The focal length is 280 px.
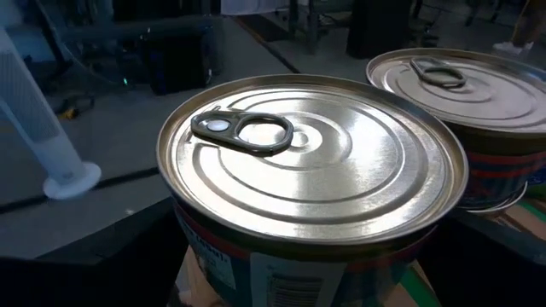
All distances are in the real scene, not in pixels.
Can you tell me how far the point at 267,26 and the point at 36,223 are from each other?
10.966 feet

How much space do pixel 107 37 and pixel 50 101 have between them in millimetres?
767

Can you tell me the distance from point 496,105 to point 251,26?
4051 mm

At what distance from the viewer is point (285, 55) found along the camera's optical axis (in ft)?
10.226

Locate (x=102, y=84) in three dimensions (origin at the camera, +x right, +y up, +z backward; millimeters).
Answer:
(-1691, 699, -2685)

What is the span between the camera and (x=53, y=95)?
252.5 cm

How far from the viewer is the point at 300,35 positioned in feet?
11.859

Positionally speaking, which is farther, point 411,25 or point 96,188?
point 411,25

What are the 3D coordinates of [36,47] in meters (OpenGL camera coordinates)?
(-2.449, 1.116, -2.801)

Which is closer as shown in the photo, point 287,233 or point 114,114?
point 287,233

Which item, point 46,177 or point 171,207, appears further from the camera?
point 46,177

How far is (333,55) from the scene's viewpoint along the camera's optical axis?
312.1 cm

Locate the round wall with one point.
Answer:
(218, 263)

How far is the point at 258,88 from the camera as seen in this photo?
0.374 ft

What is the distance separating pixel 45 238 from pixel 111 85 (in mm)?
1756

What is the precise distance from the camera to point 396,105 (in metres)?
0.105

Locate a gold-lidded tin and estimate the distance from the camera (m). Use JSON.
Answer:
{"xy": [311, 170], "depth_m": 0.081}

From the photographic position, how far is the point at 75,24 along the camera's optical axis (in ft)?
8.191

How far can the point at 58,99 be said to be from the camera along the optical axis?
2457 millimetres
